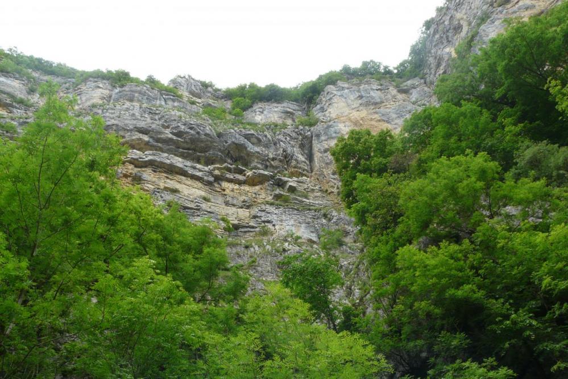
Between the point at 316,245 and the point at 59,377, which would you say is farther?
the point at 316,245

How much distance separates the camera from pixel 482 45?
81.1ft

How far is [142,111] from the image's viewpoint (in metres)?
32.7

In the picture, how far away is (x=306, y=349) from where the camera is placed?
9898mm

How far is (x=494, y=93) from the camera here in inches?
752

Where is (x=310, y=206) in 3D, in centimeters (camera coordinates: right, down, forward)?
(196, 126, 2989)

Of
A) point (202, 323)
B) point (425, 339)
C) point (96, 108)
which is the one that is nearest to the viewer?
point (202, 323)

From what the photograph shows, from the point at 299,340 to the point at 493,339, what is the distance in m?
4.98

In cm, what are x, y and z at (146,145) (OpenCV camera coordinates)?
(-1000, -320, 2894)

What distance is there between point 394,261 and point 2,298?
38.2 feet

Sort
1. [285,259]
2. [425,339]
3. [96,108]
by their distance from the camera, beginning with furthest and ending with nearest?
[96,108] → [285,259] → [425,339]

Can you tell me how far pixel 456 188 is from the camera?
42.1ft

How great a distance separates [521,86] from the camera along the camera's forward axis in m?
16.8

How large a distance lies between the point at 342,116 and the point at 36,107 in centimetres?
2639

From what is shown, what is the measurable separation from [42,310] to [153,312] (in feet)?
6.28

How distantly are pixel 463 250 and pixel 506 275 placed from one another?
1.39m

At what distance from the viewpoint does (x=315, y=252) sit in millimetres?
23469

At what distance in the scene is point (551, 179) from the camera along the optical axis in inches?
503

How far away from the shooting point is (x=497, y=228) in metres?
10.9

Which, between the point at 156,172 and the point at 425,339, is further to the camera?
the point at 156,172

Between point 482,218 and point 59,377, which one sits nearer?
point 59,377

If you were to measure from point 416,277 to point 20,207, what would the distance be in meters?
9.96

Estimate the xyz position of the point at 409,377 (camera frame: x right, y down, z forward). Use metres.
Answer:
(3.48, 5.23, 11.09)
